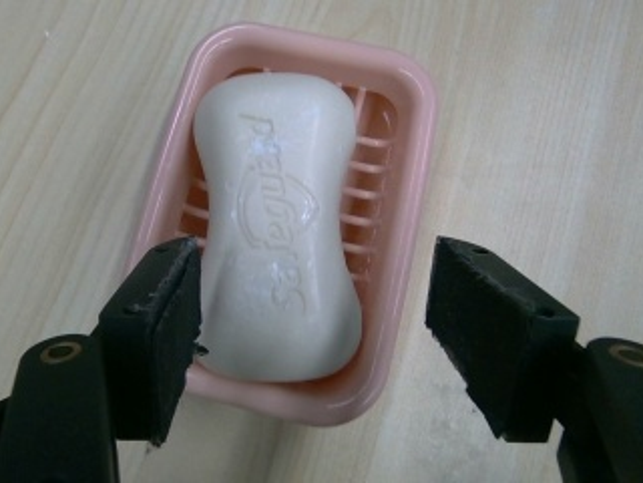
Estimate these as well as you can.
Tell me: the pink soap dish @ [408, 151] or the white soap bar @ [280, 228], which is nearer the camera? The closer one is the white soap bar.
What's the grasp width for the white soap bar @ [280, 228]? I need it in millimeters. I'd estimate 37 millimeters.
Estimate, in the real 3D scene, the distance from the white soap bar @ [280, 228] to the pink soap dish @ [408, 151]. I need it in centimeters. Just about 5.2 centimeters.
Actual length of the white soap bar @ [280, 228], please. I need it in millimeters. About 89 millimeters.
